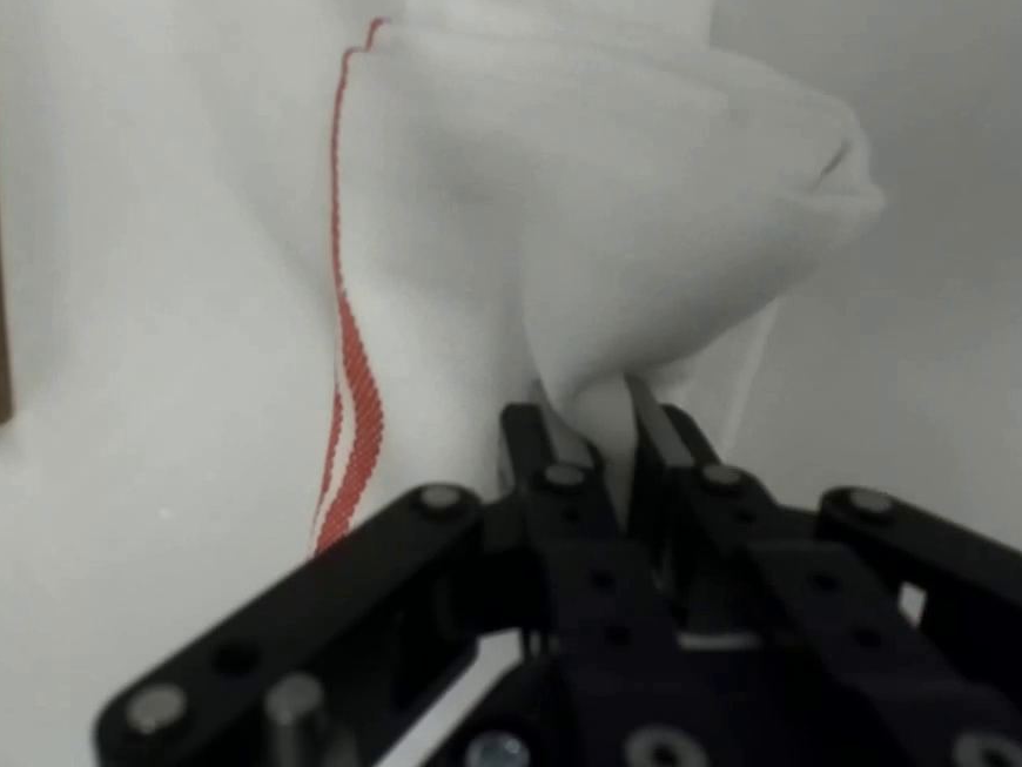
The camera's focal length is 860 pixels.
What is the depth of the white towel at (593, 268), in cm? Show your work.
True size ≈ 8.6 cm
Opposite edges: (333, 256), (799, 279)
Apparent size = sqrt((799 - 333)^2 + (279 - 256)^2) = 467 px
Distance from the camera = focal length * true size / apparent size = 860 * 8.6 / 467 = 15.8 cm
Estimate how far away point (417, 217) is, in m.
0.17
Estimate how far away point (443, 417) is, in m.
0.17
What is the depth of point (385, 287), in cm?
16.9
